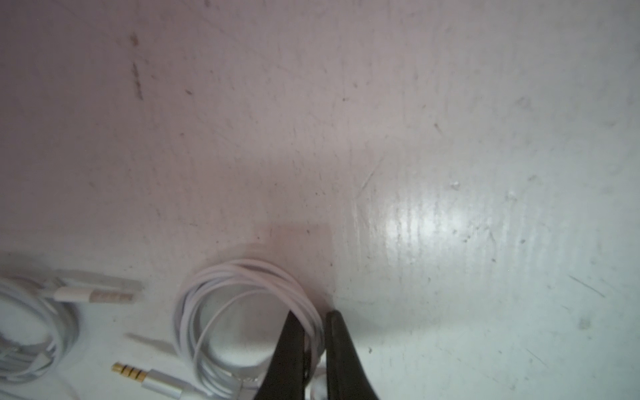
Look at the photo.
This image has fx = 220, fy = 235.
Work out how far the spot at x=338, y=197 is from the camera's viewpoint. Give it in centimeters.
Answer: 8.3 centimeters
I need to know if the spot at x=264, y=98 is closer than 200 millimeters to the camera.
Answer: yes
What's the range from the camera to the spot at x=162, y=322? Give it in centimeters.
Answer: 9.8 centimeters
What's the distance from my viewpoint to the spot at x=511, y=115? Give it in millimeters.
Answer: 74 millimeters
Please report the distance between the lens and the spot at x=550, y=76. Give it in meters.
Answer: 0.071 meters
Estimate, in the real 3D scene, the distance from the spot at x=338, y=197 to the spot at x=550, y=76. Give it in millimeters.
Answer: 77 millimeters
